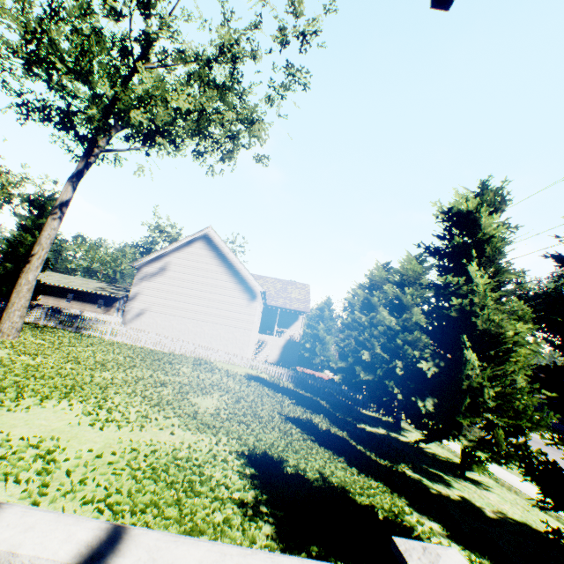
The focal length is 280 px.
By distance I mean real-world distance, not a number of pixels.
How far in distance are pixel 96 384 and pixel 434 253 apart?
544 inches

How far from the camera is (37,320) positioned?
21.1 meters

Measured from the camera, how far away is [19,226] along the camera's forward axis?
1033 inches

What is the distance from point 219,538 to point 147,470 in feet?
5.66

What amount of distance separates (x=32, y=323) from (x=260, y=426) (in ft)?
69.0

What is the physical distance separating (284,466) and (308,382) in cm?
1425

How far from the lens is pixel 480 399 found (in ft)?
32.5

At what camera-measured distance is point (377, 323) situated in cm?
2161

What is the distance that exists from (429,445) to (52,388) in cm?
1582

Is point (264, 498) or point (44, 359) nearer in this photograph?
point (264, 498)

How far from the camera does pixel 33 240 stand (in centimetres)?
2573

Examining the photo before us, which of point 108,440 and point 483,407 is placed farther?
point 483,407

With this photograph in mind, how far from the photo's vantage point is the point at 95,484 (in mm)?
4102

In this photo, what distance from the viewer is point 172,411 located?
25.7ft

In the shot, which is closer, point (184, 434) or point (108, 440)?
point (108, 440)

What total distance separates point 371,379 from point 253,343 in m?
13.7

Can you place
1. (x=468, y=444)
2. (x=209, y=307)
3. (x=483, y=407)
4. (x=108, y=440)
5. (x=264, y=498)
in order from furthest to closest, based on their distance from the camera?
1. (x=209, y=307)
2. (x=483, y=407)
3. (x=468, y=444)
4. (x=108, y=440)
5. (x=264, y=498)

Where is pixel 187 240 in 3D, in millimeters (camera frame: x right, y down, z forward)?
(-7816, -3453, 23266)

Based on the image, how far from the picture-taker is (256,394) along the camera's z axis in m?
13.1

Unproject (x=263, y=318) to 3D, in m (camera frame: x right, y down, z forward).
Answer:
(-2.36, 4.56, 35.16)

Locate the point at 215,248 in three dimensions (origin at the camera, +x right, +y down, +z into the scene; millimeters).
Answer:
(-5604, -2857, 23750)

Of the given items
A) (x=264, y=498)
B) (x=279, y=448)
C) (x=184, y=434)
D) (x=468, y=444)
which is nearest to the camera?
(x=264, y=498)

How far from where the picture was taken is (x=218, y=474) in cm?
543
